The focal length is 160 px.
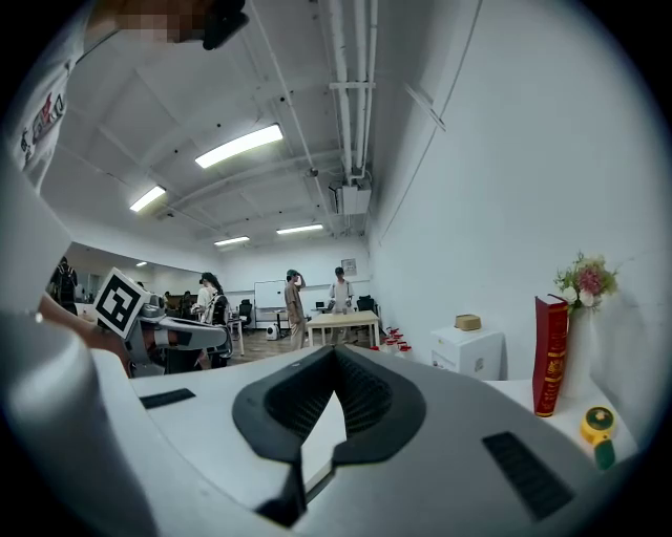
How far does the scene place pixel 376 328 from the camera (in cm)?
207.0

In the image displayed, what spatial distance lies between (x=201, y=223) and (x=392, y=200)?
530.4cm

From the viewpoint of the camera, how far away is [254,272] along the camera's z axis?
5.468 meters

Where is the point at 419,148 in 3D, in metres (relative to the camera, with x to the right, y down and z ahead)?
(0.775, -1.074, 1.148)

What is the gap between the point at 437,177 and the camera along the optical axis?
3.319 ft

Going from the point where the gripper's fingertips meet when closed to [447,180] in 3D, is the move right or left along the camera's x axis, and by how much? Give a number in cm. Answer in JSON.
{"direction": "right", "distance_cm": 80.3}

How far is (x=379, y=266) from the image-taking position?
12.393 ft

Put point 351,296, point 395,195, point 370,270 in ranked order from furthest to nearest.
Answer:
point 370,270 > point 351,296 > point 395,195

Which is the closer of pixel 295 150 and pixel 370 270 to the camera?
pixel 295 150

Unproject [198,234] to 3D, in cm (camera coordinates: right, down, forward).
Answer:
(-496.5, -115.8, 472.4)

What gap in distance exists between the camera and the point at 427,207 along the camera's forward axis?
126.0 cm

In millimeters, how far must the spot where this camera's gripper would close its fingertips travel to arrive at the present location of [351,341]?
3633

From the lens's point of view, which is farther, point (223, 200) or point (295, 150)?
point (223, 200)

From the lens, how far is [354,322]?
2104 mm

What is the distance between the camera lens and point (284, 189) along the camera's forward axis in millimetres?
3410

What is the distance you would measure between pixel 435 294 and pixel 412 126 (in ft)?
5.320

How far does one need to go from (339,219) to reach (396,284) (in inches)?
115.78

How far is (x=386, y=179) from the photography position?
2.321 meters

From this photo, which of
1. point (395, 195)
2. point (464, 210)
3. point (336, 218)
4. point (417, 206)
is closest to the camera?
point (464, 210)

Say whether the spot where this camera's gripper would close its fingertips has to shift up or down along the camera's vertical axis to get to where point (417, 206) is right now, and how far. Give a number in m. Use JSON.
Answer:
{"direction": "up", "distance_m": 0.669}

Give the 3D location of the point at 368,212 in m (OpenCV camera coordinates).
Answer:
(0.943, -1.509, 4.279)

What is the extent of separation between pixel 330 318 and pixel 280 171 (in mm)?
2912

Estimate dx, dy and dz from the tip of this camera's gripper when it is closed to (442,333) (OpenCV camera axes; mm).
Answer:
(596, 313, 622)

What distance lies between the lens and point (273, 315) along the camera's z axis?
5188 millimetres

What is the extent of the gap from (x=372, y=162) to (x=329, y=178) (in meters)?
0.955

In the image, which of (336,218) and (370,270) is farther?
(370,270)

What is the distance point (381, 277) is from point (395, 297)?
108.8cm
